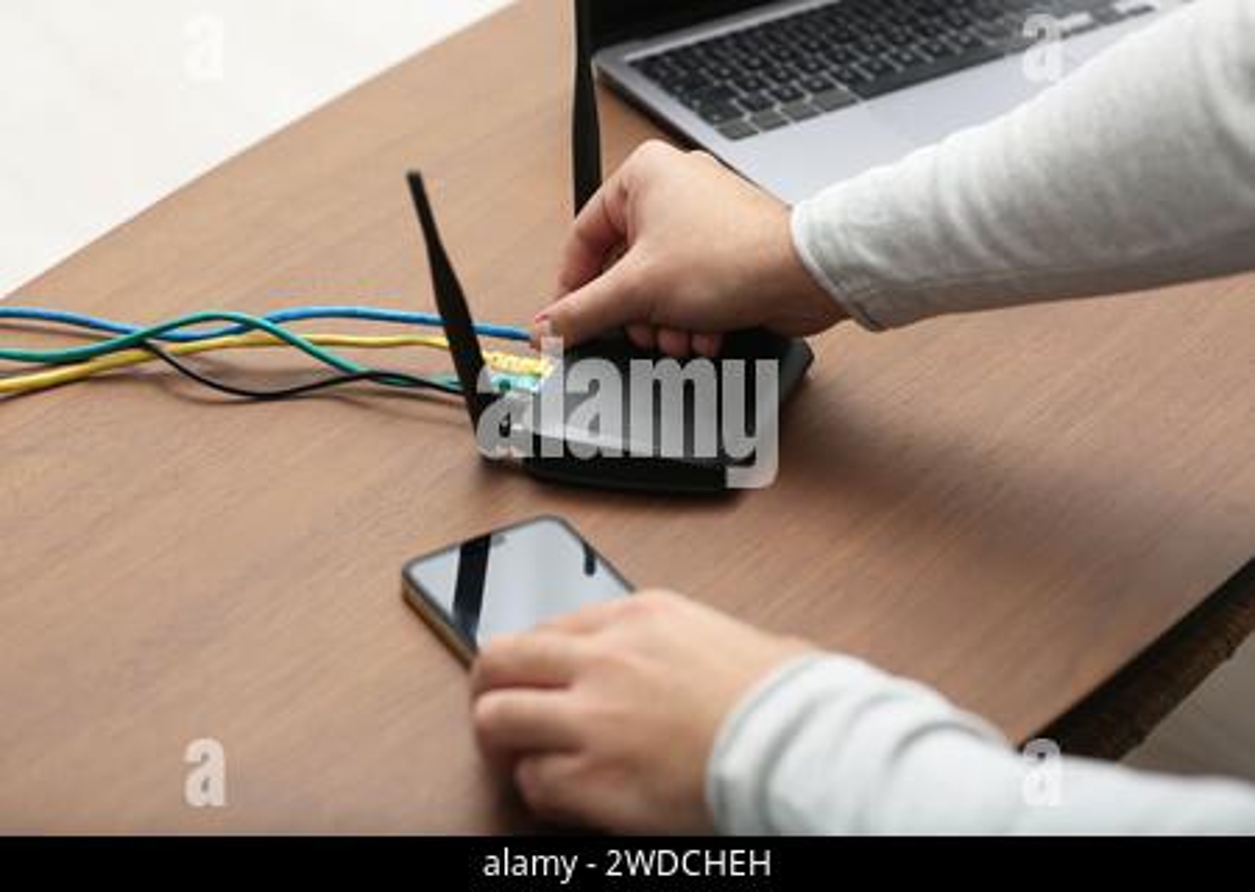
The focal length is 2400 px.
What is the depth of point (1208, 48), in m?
1.033
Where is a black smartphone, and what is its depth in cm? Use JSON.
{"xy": [508, 583], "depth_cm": 102.4}
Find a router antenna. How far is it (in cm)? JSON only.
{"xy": [453, 308], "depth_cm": 105.6}
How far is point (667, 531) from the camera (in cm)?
106.5
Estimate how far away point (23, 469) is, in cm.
110.2
